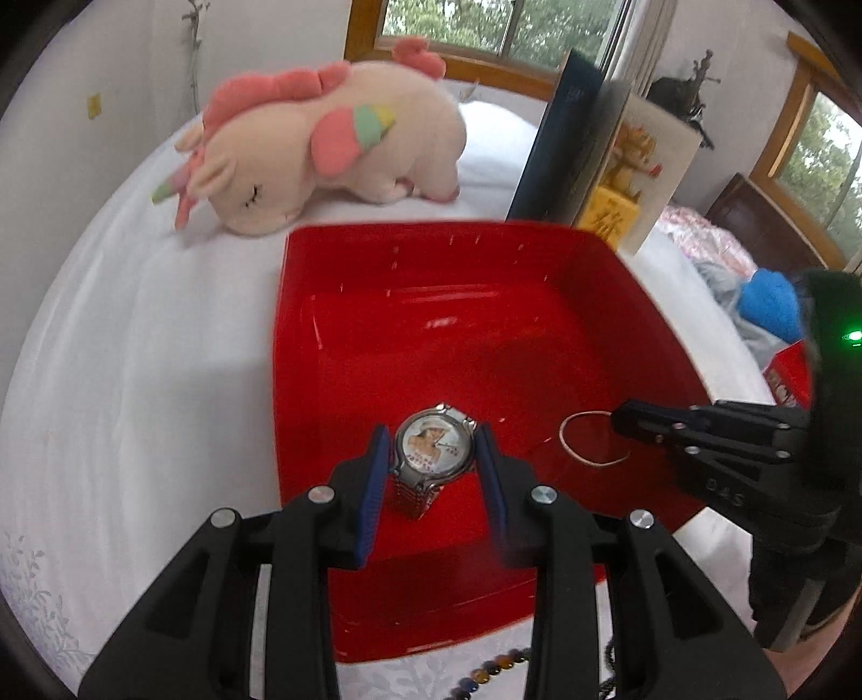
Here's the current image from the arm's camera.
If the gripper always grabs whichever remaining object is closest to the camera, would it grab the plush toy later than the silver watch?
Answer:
Yes.
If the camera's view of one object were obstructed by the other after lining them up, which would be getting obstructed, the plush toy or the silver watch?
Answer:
The plush toy.
